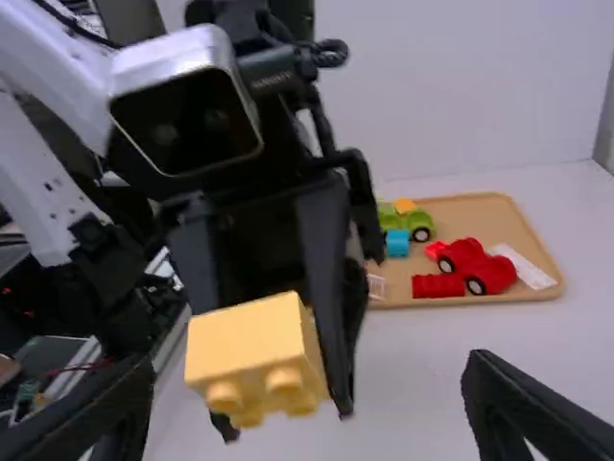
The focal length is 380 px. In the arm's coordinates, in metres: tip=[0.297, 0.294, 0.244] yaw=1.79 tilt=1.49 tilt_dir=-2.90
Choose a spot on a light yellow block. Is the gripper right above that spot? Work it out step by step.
Light yellow block: at (252, 357)
Going straight down, the gripper lands at: (310, 373)
Offset right in the picture: about -0.013 m
Offset up in the picture: about 0.000 m
Picture right, in the arm's axes = (cos(yaw), sin(yaw)) = (cos(1.79), sin(1.79)) = (-0.217, 0.976)
Picture up, in the arm's axes = (-sin(yaw), cos(yaw)) = (-0.976, -0.217)
Move = offset right * picture right + offset up * picture up = -0.013 * (-0.217, 0.976) + 0.000 * (-0.976, -0.217) = (0.003, -0.013) m
Target = tip + move = (0.297, 0.294) + (0.003, -0.013) = (0.300, 0.281) m
Length of the move = sqrt(0.003^2 + (-0.013)^2) = 0.013 m
Lined up (within 0.02 m)? 0.013 < 0.02, so yes
